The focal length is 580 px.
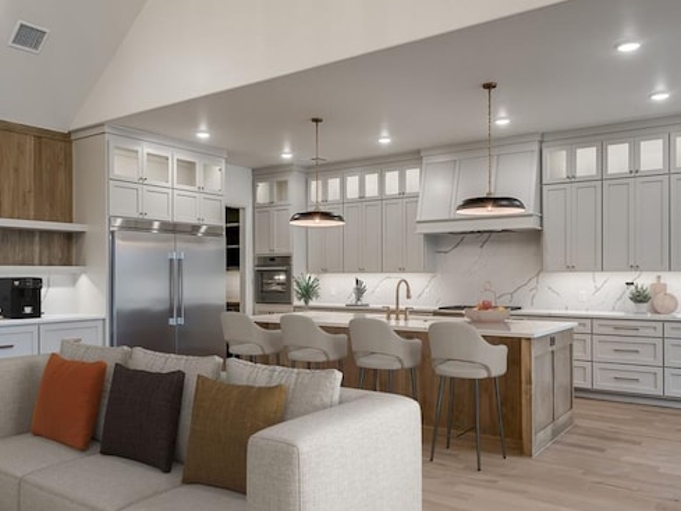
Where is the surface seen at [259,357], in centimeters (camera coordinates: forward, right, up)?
(554, -77, -98)

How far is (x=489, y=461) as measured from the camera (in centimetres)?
383

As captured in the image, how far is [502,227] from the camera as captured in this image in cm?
631

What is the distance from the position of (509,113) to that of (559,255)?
5.60 ft

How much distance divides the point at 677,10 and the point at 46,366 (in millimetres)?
4040

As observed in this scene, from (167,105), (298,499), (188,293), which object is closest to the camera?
(298,499)

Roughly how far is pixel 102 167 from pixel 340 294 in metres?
3.55

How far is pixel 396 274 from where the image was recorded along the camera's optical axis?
7646 mm

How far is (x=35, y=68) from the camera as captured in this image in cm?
546

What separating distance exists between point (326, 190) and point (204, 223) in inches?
75.3

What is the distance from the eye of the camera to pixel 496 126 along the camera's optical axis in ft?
19.5

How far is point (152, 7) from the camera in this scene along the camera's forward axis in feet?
17.6

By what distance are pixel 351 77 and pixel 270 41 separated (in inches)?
26.5

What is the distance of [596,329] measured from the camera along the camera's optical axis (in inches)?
223

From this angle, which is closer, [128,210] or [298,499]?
[298,499]

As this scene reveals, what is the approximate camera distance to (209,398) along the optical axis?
2328 millimetres

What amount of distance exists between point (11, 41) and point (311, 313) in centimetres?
351

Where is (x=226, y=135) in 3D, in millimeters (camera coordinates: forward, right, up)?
(6391, -1235, 1295)

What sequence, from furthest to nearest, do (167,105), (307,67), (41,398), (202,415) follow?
(167,105) > (307,67) > (41,398) > (202,415)

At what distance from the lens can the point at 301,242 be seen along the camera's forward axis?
8.09 m

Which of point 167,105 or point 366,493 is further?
point 167,105

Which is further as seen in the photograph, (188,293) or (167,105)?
(188,293)

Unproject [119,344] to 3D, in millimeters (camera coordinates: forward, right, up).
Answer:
(6026, -2284, -924)
